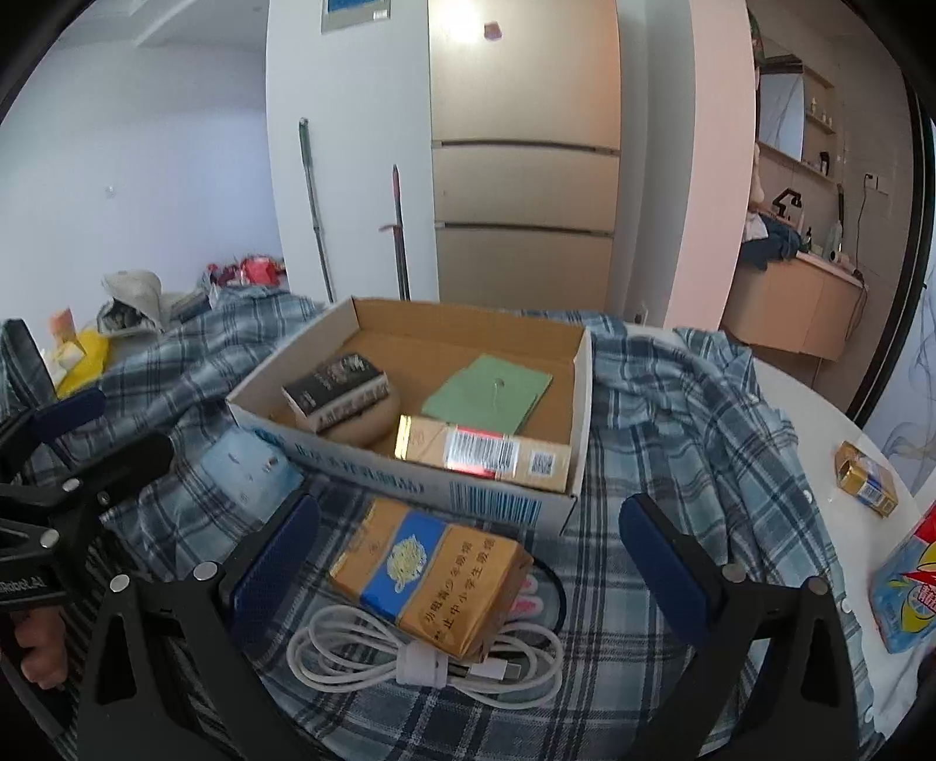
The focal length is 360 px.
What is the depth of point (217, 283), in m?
2.269
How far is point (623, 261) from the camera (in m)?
1.422
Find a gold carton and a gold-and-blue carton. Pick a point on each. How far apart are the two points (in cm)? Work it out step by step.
Gold carton: pixel (518, 460), depth: about 17.0 cm
Gold-and-blue carton: pixel (446, 582), depth: about 12.5 cm
Offset across the image: about 5.2 cm
Depth offset = 17.0 - 12.5 = 4.5 cm
Total distance = sqrt(offset across the image^2 + depth offset^2) = sqrt(5.2^2 + 4.5^2) = 6.9 cm
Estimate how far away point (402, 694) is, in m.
0.117
